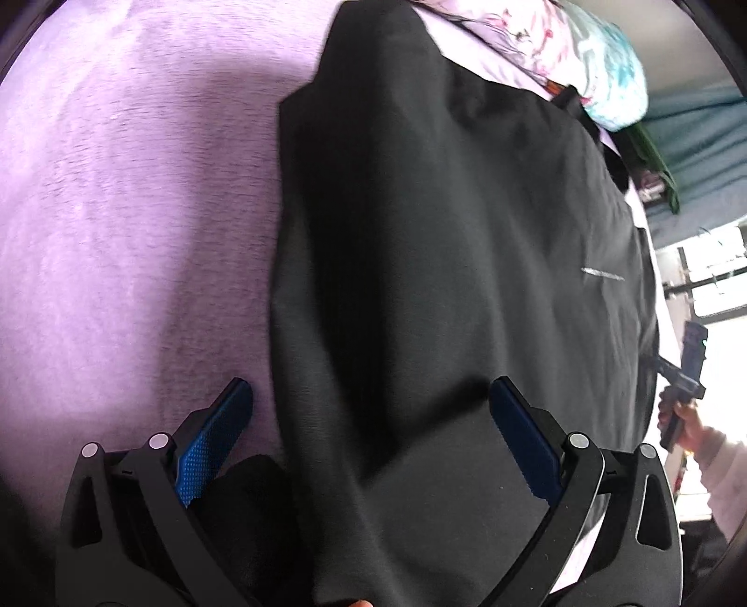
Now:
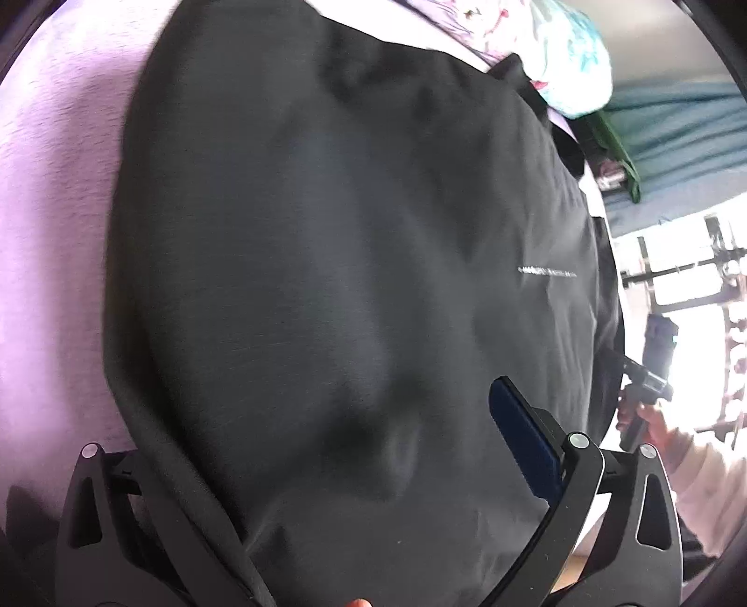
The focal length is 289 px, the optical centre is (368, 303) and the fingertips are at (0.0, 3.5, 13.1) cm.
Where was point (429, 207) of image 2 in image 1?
[524, 215]
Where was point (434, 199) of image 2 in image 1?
[527, 209]
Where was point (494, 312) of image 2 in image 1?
[566, 303]
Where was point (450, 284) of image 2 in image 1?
[538, 276]
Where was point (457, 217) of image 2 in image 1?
[541, 224]
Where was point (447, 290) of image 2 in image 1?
[536, 281]
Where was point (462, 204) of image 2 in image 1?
[544, 214]
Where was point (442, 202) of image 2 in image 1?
[532, 212]
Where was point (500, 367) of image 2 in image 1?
[572, 350]
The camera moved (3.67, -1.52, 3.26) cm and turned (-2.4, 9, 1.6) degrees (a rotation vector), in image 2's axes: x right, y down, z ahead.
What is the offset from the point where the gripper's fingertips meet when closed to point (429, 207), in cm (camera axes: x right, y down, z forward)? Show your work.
Match in image 1: (524, 215)
Lens distortion: too large to triangulate
Estimated depth ≈ 12.0 cm
Right of the camera ≈ 2.7 cm
Down from the camera ≈ -4.2 cm
From the fingertips = (right, down, depth) - fingertips = (2.7, -4.2, 12.0) - (0.0, 3.5, 13.1) = (2.7, -7.7, -1.1) cm
Between the fingers? no
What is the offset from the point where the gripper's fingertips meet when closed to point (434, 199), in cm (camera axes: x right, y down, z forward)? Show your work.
Match in image 1: (527, 209)
Lens distortion: too large to triangulate
Estimated depth ≈ 12.4 cm
Right of the camera ≈ 3.0 cm
Down from the camera ≈ -4.8 cm
From the fingertips = (right, down, depth) - fingertips = (3.0, -4.8, 12.4) - (0.0, 3.5, 13.1) = (3.0, -8.3, -0.7) cm
Between the fingers? no
